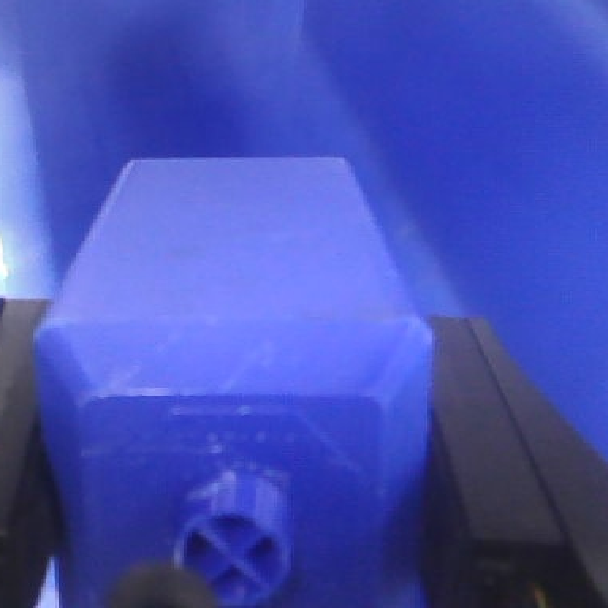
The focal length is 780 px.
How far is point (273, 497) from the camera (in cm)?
8.1
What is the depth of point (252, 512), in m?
0.078
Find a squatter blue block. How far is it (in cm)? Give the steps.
Position in the image: (236, 347)
Edge pixels: (40, 383), (428, 383)
Apparent span = 428 − 40 = 388 px
Actual span ≈ 4.2 cm
Depth = focal length × actual span ÷ apparent span = 780 × 4.2 ÷ 388 = 8.4 cm
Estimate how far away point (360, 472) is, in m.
0.080
